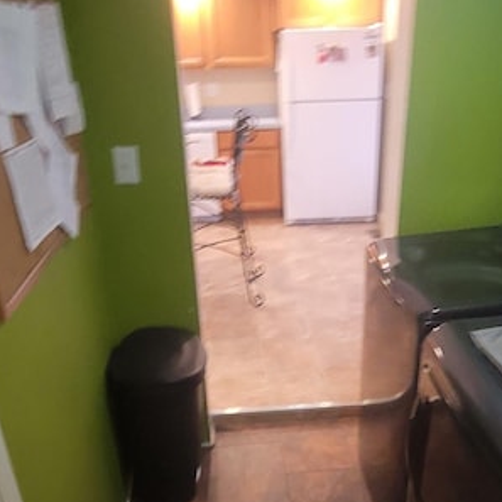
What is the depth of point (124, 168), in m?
2.043
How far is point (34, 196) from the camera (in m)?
1.341
